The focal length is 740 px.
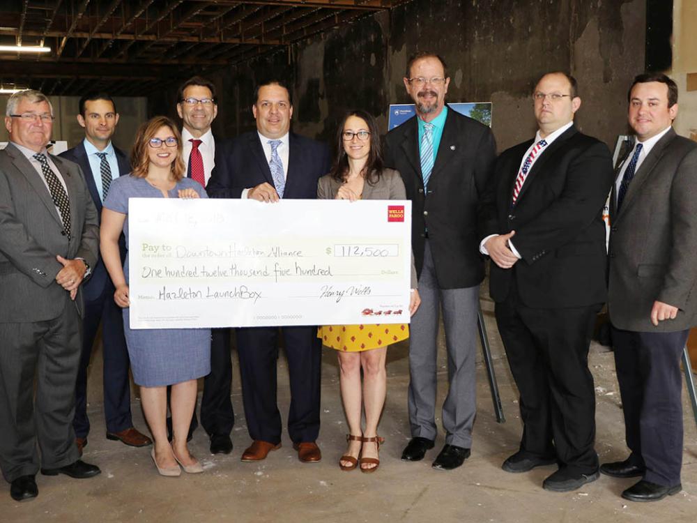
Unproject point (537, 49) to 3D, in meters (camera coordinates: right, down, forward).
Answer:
(1.78, -2.00, 7.00)

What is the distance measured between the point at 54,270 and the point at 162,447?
891 millimetres

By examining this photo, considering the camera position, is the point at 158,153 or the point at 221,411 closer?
the point at 158,153

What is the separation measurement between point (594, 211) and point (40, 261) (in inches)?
83.9

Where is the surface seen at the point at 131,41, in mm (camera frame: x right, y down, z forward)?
(-3616, -3662, 12352)

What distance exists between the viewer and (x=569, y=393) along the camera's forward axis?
298 cm

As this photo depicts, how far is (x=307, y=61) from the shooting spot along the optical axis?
1208cm

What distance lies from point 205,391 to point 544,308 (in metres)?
1.68

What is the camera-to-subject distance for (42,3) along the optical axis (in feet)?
33.0

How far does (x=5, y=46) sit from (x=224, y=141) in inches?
418

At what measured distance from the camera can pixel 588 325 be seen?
295 centimetres

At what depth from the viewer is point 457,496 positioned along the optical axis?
2.96 m

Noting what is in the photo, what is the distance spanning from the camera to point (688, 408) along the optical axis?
409 centimetres

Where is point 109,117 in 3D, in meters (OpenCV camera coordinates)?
(-1.10, -0.66, 3.42)

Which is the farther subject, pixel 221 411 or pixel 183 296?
pixel 221 411

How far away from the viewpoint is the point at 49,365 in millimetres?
3023

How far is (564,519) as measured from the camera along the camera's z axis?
9.01 ft

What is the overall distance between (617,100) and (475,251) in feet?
12.8

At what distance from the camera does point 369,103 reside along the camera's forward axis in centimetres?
1020

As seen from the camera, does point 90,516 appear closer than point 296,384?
Yes

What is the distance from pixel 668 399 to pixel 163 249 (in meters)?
2.05
